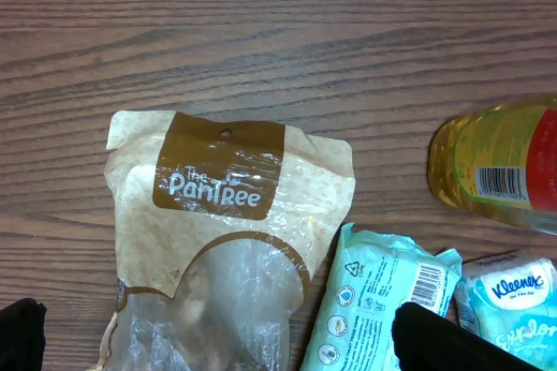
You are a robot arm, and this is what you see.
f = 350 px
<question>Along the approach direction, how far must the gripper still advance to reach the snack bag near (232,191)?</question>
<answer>~4 in.</answer>
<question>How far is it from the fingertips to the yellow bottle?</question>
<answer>~6 in.</answer>
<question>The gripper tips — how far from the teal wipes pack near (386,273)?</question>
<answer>~6 in.</answer>
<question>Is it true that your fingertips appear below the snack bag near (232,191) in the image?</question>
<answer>Yes.</answer>
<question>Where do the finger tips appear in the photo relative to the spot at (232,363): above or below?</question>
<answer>Above.</answer>
